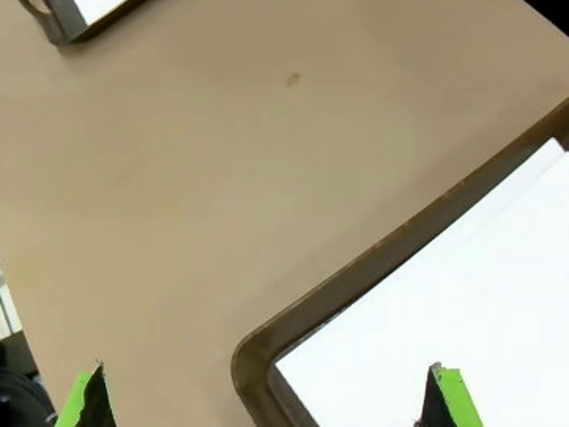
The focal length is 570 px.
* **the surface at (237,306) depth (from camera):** 46.6 cm
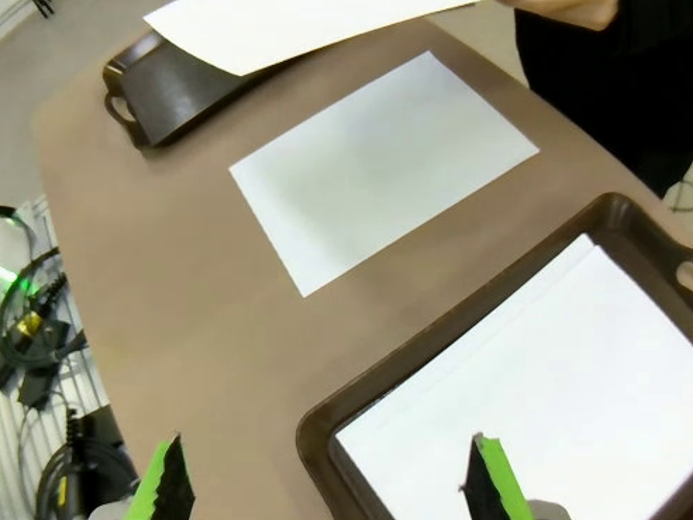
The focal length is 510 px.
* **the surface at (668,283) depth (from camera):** 39.3 cm
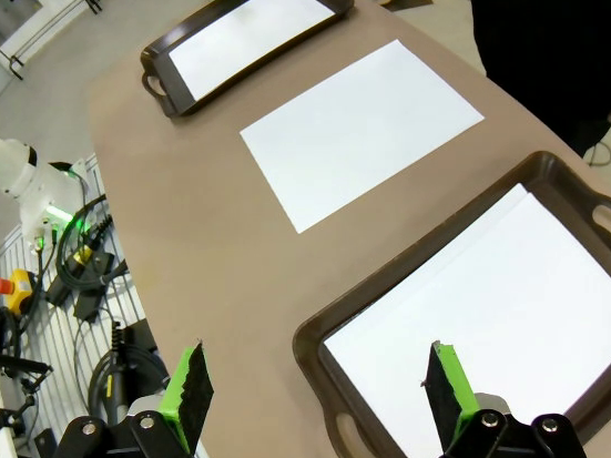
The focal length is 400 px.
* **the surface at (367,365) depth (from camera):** 40.2 cm
